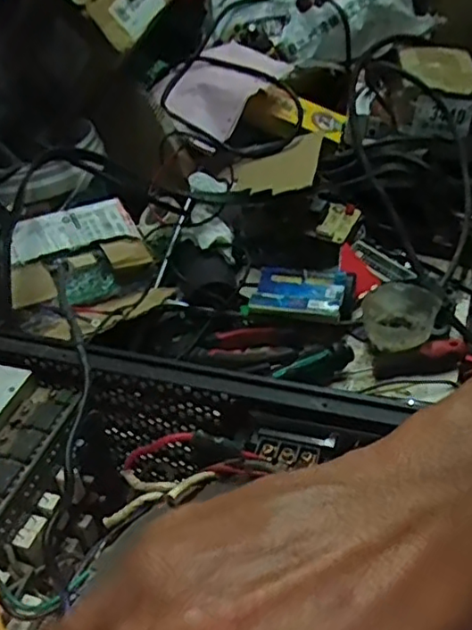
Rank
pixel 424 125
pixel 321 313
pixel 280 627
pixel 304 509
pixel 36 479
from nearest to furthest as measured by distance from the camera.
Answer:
pixel 280 627 < pixel 304 509 < pixel 36 479 < pixel 321 313 < pixel 424 125

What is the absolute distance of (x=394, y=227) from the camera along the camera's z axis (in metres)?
0.640

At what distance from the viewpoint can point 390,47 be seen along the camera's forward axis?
0.759m

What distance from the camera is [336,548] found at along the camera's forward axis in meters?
0.143

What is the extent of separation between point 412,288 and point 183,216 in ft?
0.767

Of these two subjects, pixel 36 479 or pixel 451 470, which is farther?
pixel 36 479

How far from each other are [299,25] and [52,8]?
29.4 cm

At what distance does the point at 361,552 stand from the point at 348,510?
1.3cm

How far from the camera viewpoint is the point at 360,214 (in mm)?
653

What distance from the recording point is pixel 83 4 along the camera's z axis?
0.599m

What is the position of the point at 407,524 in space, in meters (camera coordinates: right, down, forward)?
(0.043, 0.053, 0.149)

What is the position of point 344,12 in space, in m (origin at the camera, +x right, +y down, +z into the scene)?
(0.126, -0.342, 0.767)

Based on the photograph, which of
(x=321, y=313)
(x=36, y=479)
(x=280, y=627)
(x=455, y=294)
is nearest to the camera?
(x=280, y=627)

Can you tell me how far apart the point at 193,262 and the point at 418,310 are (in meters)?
0.215

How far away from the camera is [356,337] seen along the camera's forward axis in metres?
0.573

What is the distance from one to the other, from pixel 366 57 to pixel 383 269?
0.857 feet

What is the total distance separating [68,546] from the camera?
356mm

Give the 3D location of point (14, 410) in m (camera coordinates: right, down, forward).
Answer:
(-0.128, 0.057, 0.357)

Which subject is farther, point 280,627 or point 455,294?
point 455,294

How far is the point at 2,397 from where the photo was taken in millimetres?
357

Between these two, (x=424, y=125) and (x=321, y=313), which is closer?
(x=321, y=313)

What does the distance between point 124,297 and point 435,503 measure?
0.464 meters

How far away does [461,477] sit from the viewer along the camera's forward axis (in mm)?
158
